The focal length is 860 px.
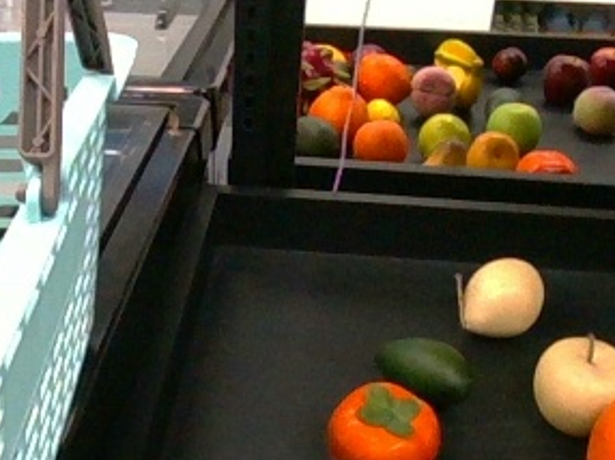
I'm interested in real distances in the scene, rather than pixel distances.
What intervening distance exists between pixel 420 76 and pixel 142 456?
1040 mm

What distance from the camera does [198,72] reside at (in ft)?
3.797

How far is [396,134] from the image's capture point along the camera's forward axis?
126.2 centimetres

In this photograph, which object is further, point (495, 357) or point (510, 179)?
point (510, 179)

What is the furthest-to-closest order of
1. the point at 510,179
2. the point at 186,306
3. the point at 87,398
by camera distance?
the point at 510,179 → the point at 186,306 → the point at 87,398

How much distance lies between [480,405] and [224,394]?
0.230 meters

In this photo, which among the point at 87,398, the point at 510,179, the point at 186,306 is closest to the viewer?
the point at 87,398

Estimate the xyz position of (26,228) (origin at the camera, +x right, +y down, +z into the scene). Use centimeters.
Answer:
(-9.2, 0.0, 27.6)

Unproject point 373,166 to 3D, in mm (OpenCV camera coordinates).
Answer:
(80, -77, 1087)

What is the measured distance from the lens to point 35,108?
0.928 ft

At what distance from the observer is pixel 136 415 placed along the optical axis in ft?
2.024

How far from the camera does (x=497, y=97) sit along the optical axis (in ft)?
5.019

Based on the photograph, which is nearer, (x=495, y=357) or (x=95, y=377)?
(x=95, y=377)

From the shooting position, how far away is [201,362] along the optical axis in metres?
0.806

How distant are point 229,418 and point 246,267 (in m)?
0.269

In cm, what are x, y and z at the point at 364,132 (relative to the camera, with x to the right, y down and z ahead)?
(8.0, -13.8, 126.4)

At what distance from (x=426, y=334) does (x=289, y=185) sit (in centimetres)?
28.1

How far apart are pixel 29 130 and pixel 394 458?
43.8 cm

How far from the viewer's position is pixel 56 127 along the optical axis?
0.935 feet

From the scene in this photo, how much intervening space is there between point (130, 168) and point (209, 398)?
0.241 meters

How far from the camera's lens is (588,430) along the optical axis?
2.356 ft

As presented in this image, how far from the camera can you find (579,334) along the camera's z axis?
88.4 cm

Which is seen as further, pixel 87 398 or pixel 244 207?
pixel 244 207
